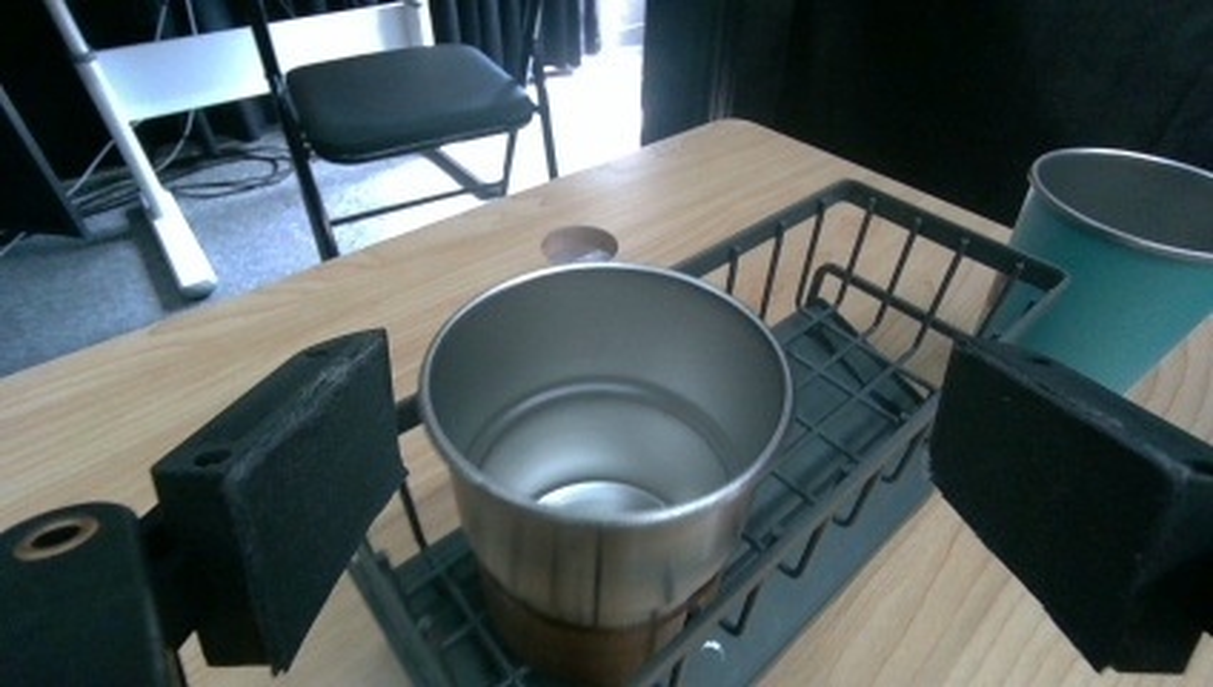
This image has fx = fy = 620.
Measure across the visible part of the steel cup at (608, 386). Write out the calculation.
Actual span ≈ 8.4 cm
Endpoints: (516, 594), (661, 270)
Span in the image = √((661 − 516)² + (594 − 270)²) = 355 px
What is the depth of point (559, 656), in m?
0.143
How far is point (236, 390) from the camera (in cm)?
30.2
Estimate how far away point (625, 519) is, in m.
0.104
